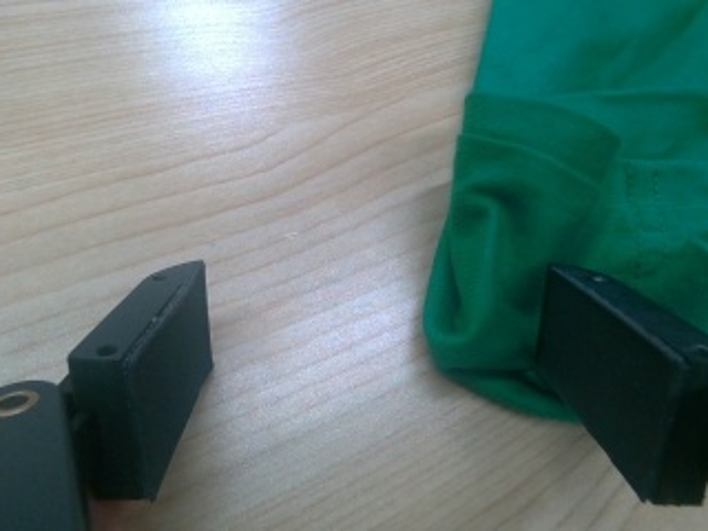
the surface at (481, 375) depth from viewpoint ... 4 inches
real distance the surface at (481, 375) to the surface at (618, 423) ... 1 inch
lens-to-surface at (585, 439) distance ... 4 inches
